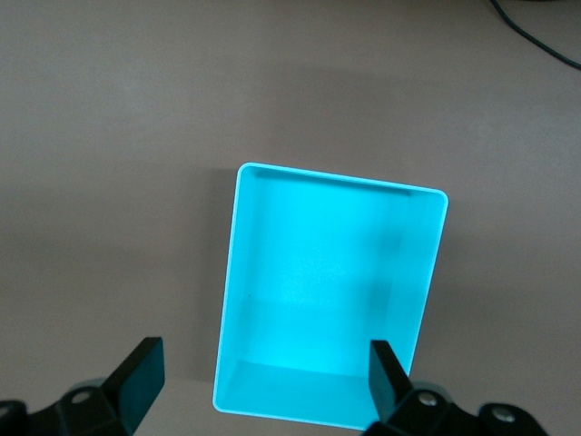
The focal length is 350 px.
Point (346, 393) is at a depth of 0.49 m.
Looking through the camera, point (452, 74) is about 0.46 m away.
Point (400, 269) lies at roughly 0.49 m from the camera.
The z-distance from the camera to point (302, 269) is 0.50 m.
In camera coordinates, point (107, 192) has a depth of 0.49 m.
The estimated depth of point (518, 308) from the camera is 0.51 m.
